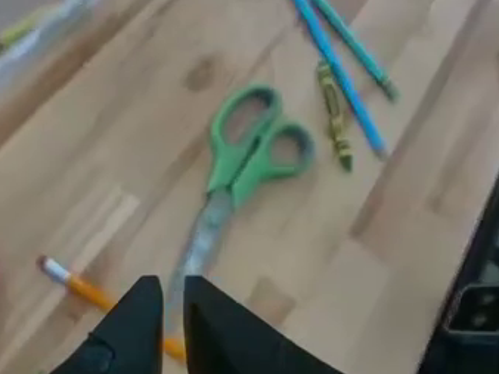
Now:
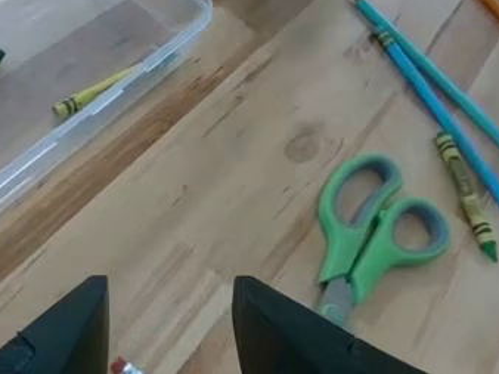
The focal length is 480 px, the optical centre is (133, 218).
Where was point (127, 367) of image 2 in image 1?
[49, 261]
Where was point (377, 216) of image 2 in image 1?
[258, 137]
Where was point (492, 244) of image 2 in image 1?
[349, 158]
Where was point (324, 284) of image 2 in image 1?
[209, 194]
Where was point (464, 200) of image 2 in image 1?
[332, 121]
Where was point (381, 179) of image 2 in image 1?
[266, 104]
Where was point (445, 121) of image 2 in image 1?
[327, 51]
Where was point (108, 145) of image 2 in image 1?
[31, 81]
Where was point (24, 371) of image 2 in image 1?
on the gripper
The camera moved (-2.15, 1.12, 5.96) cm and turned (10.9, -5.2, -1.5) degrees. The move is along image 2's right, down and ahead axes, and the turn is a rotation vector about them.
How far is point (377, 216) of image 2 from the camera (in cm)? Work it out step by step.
Same point in image 1: (258, 137)
Lens distortion: small
With the camera's turn undone = (258, 137) rotated by (-10.9, 5.2, 1.5) degrees = (305, 232)
Parallax in x = 305 - 377 = -72 px
Pixels from centre = 305 - 133 = 172 px
Depth = (focal length * move right - pixels from centre * move ahead) / parallax = (480 * (-2.15) - 172 * 5.96) / (-72) = (-1032 - 1025.12) / (-72) = -2057.12 / (-72) = 28.6 cm
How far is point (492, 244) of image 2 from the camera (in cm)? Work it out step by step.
Same point in image 1: (349, 158)
Lens distortion: too large to triangulate
Estimated depth ~ 28.7 cm
